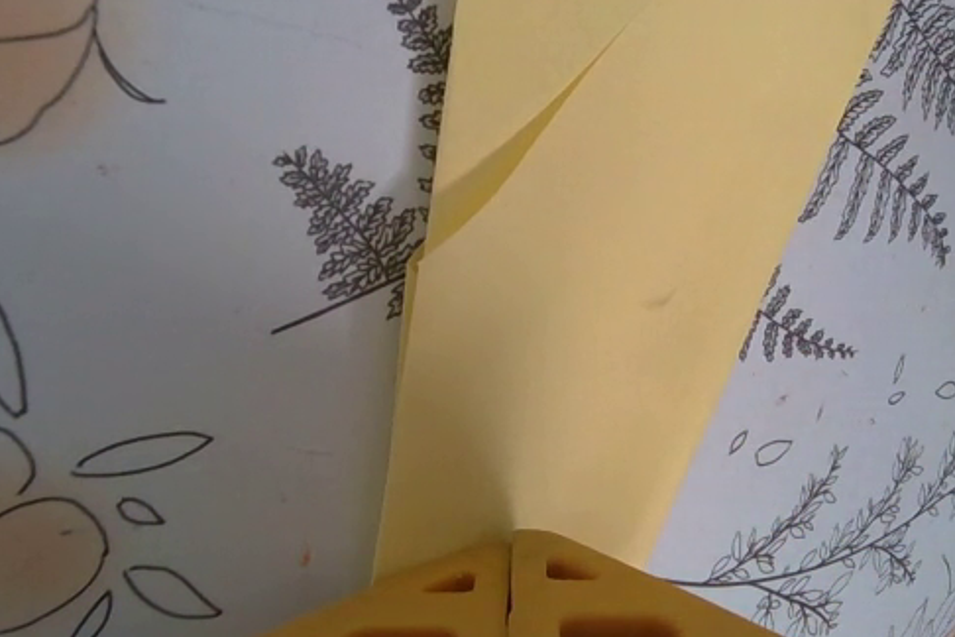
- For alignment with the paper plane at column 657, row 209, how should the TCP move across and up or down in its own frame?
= 1.8 centimeters to the right / 4.0 centimeters up
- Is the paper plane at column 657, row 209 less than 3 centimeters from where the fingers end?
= no
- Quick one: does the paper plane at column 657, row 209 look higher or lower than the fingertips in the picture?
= higher
